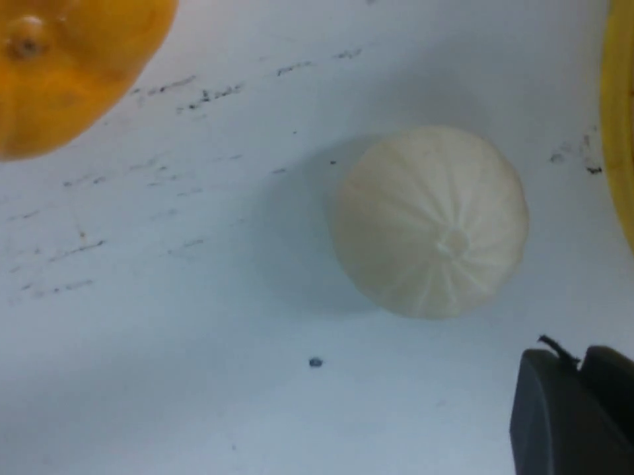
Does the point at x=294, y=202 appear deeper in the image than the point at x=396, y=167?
Yes
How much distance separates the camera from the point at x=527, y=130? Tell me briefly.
Roughly 17.6 centimetres.
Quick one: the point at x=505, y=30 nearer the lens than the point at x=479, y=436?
Yes
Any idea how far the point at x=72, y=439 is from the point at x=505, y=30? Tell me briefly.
About 18.2 centimetres.
